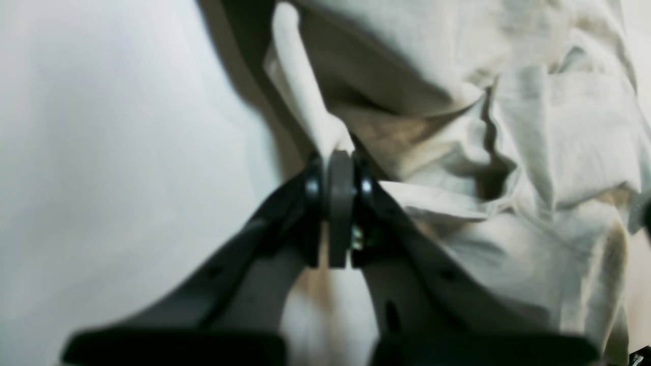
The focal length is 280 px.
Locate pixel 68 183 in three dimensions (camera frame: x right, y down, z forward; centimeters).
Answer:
(-11.1, -0.1, 11.5)

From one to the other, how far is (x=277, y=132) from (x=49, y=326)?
131 millimetres

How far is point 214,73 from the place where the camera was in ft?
0.435

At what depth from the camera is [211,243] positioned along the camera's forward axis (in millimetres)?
134

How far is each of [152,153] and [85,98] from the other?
0.109ft

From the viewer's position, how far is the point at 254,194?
5.57 inches

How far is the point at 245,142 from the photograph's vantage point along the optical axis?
13.9 centimetres

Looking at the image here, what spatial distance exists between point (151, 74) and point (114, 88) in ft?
0.053

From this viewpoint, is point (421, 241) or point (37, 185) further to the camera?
point (37, 185)

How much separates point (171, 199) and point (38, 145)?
0.054 m

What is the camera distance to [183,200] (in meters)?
0.130

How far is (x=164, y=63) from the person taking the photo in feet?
0.410

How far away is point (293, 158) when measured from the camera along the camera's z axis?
147 millimetres

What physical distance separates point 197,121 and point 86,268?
0.080 metres

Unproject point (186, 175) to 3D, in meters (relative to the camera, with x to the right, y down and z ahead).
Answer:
(-0.068, -0.005, 0.130)

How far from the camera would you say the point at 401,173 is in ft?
0.489

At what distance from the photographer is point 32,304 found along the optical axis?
113 mm

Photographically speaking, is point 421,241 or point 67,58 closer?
point 421,241

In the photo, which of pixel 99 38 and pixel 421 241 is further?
pixel 99 38

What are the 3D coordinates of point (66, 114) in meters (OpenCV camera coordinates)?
(-0.110, -0.030, 0.113)

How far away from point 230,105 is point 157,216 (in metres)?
0.062
